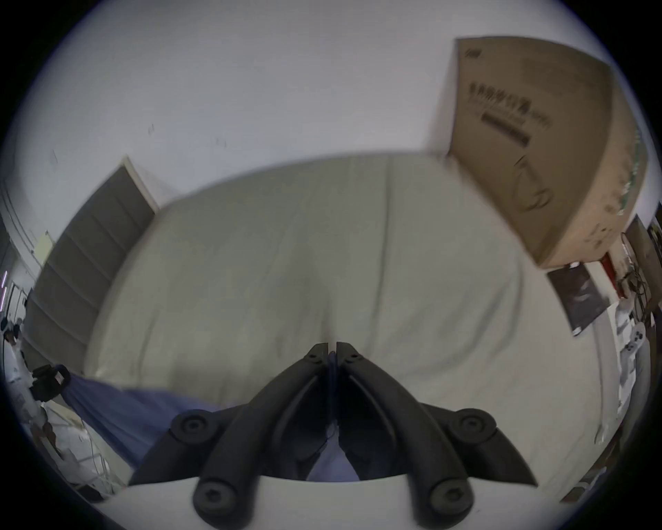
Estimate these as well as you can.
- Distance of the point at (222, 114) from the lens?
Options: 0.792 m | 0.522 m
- 0.522 m
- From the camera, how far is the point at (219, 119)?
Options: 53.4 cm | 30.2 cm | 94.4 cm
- 53.4 cm
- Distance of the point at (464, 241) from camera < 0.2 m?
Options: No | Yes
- No
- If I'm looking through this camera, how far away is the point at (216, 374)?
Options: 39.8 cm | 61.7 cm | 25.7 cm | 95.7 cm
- 25.7 cm
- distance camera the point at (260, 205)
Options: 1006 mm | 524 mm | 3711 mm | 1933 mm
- 524 mm
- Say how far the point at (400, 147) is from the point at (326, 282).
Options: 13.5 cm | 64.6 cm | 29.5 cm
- 64.6 cm
